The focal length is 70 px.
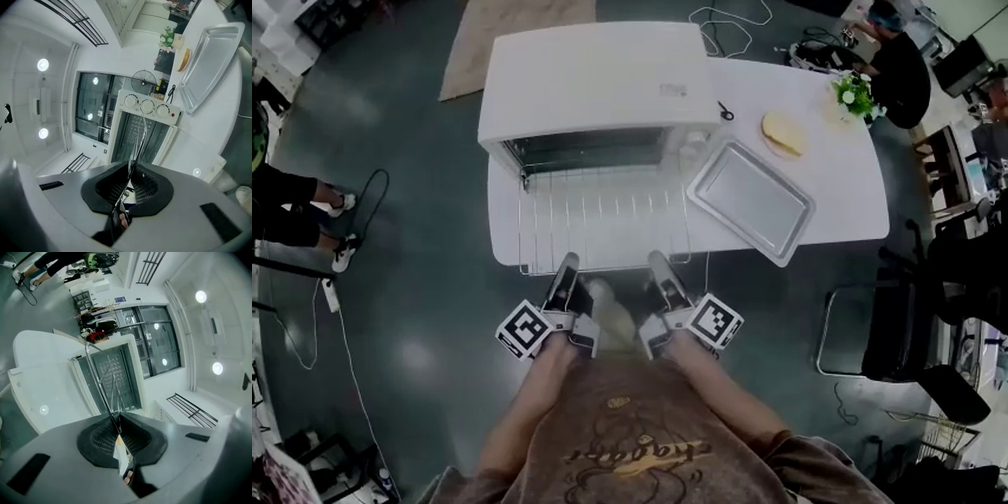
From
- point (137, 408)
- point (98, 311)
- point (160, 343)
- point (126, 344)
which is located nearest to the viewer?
point (126, 344)

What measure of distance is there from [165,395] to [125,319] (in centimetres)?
414.1

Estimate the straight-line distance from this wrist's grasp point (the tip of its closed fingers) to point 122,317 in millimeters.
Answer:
3798

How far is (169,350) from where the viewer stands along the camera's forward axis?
3.534 meters

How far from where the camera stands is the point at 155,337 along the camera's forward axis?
10.650 ft

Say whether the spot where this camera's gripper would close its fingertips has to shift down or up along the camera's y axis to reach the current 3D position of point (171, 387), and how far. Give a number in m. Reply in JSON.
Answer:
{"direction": "down", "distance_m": 0.449}

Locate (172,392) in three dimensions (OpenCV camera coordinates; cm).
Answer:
(253.7, 80.8, 373.0)

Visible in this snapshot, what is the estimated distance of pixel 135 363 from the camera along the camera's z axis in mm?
285

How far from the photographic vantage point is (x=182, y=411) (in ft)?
8.533

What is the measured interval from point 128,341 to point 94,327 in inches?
127.07

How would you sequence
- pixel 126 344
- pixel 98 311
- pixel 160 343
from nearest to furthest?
pixel 126 344 < pixel 98 311 < pixel 160 343

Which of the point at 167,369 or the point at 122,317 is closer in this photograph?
the point at 122,317

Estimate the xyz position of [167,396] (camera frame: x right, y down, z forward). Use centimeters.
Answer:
(223.5, 97.9, 371.8)

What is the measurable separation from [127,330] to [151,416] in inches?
178.78

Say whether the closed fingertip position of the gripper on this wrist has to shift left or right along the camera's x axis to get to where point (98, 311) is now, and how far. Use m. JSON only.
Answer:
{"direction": "left", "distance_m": 1.099}

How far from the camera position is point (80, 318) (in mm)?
2300

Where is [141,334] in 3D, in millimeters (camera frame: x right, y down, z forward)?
(745, -1941, 3045)

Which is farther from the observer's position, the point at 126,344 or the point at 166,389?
the point at 166,389

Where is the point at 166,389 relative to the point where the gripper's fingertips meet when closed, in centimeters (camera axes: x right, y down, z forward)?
(206.3, 53.5, 349.8)

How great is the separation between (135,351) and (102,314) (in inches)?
144.99

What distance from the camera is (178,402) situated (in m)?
3.110

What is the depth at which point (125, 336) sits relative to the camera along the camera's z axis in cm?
25.7

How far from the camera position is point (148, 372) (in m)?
3.539

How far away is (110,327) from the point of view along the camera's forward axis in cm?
252.8

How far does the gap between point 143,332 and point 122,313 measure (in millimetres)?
1264

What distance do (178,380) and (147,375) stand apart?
179.7 centimetres

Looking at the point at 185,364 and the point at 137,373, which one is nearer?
the point at 137,373
